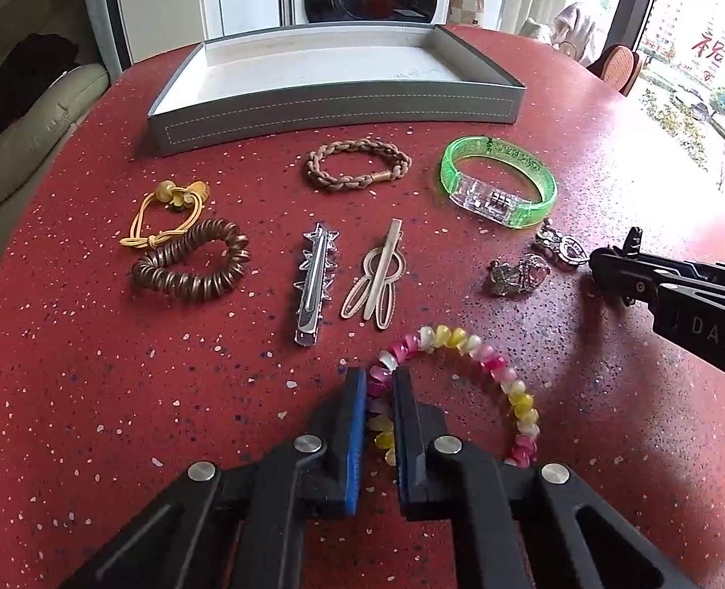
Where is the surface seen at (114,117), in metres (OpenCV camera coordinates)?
(-0.277, -0.192, 0.271)

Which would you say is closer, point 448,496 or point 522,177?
point 448,496

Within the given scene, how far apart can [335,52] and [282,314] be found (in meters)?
0.33

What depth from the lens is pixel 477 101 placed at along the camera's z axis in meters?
0.23

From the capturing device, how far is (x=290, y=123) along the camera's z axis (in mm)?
218

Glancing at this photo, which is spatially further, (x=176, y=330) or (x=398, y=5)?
(x=398, y=5)

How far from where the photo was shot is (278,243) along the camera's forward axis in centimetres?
16.8

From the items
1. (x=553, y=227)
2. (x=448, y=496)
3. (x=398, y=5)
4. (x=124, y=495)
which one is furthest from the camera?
(x=398, y=5)

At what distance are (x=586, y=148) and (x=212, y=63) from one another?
0.41 m

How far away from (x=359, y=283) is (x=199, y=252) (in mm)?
86

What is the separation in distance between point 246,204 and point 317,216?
0.144 ft

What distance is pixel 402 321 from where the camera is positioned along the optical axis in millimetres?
146

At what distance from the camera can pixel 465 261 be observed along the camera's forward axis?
0.539ft

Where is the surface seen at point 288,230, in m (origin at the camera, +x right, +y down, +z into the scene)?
(-0.038, -0.033, 0.173)

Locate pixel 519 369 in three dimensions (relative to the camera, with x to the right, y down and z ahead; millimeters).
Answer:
(67, 32, 134)

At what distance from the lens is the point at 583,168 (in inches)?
8.71

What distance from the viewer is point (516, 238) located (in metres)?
0.17

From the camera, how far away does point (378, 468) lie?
0.11m

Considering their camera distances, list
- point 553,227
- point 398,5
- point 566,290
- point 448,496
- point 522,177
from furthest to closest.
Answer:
point 398,5
point 522,177
point 553,227
point 566,290
point 448,496

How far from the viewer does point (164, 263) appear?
15.4 centimetres

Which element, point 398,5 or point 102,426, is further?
point 398,5

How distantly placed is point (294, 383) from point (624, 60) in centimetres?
102.9

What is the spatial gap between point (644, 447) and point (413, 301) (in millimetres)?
136
